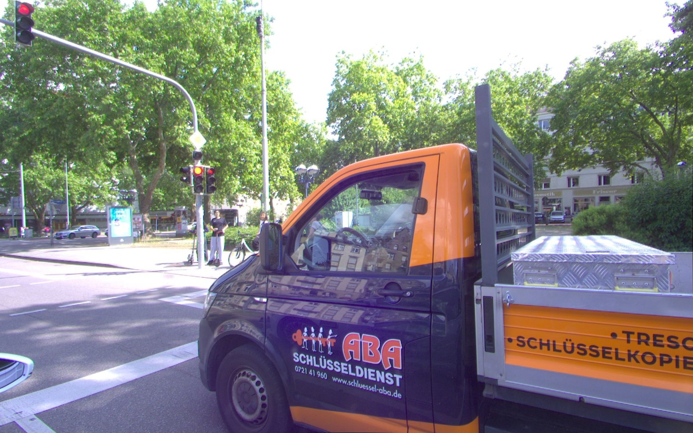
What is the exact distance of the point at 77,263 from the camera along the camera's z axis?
574 inches

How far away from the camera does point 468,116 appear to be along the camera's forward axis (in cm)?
136

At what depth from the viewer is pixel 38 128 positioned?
23.5 m

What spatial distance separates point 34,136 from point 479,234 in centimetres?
3075

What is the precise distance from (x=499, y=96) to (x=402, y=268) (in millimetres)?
2156

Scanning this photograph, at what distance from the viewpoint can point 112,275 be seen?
10535mm

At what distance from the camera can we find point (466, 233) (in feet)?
5.61

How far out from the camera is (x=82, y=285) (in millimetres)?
8758

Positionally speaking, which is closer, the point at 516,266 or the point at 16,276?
the point at 516,266

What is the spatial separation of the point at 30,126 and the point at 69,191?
1144 inches

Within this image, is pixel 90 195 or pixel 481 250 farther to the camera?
pixel 90 195

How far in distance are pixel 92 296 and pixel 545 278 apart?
849 cm

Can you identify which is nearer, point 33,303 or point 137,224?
point 33,303

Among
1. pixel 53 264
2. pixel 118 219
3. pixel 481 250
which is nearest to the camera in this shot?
pixel 481 250

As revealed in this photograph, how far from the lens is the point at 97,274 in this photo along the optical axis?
10787mm

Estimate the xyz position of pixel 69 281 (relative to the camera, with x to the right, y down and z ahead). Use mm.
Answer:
(-7337, 1502, 9375)

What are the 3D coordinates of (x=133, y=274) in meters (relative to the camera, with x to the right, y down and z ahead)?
(-6.46, 1.48, 10.72)

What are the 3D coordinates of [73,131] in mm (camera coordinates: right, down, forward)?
(-16843, -5401, 21826)

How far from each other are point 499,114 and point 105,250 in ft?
70.8

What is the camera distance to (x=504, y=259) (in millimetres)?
2232

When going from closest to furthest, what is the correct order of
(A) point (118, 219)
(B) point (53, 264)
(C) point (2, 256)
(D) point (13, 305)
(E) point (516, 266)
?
(E) point (516, 266) → (D) point (13, 305) → (B) point (53, 264) → (C) point (2, 256) → (A) point (118, 219)

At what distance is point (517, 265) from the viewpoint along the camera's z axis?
3078 millimetres

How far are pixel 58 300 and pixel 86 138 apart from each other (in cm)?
1724
